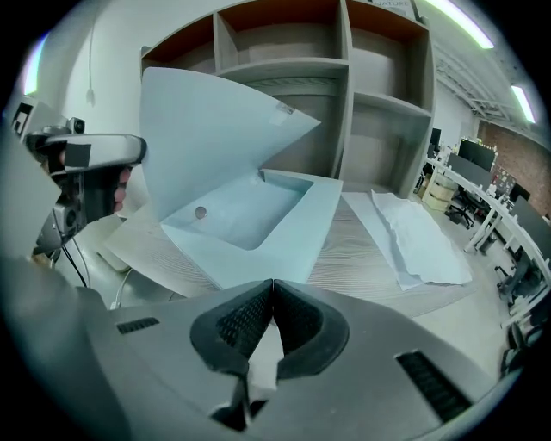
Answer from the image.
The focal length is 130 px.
What distance separates the spot at <370, 272> from the camera? Report lengths in millimetres.
=> 164
Between the spot at <173, 263> and the spot at <386, 160>, what's closest to the camera?
=> spot at <173, 263>
Depth difference? the spot at <351, 216> vs. the spot at <373, 260>. Report lengths in millimetres.
=> 93
how far away is the spot at <374, 186> from the camera in this shot
Report lengths in millimetres.
=> 401
